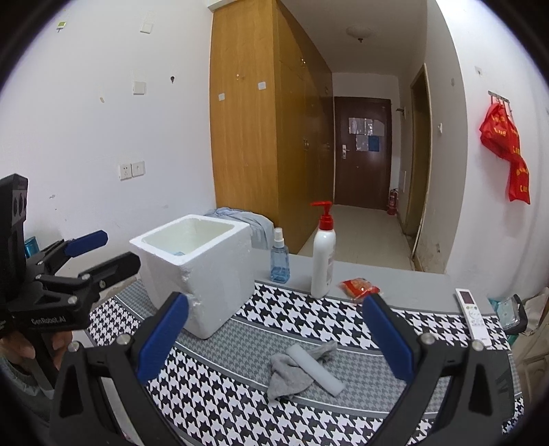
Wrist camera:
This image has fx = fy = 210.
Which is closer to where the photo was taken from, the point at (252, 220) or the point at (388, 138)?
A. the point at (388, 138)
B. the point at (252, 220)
B
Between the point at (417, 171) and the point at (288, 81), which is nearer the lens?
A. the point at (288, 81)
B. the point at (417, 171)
A
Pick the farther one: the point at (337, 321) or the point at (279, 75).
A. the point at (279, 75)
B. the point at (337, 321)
A
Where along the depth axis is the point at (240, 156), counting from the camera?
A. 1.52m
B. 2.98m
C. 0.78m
A
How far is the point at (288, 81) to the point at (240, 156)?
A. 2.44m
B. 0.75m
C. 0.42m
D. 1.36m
B
